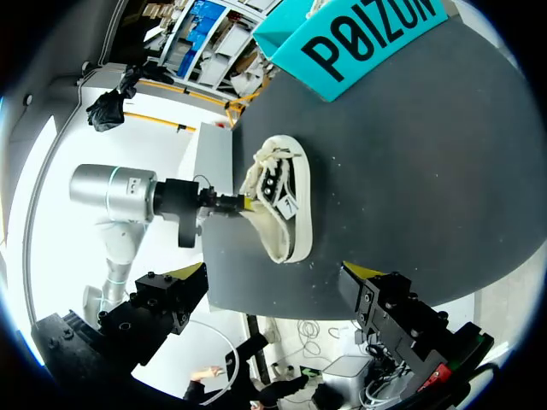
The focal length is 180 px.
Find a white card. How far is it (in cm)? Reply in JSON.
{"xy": [287, 207], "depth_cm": 30.4}
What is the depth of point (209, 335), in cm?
127.3
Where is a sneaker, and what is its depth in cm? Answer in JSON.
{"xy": [276, 184], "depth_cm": 31.3}
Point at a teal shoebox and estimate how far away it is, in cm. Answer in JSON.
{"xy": [308, 55], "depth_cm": 21.1}
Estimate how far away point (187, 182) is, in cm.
28.2
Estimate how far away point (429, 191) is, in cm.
16.7
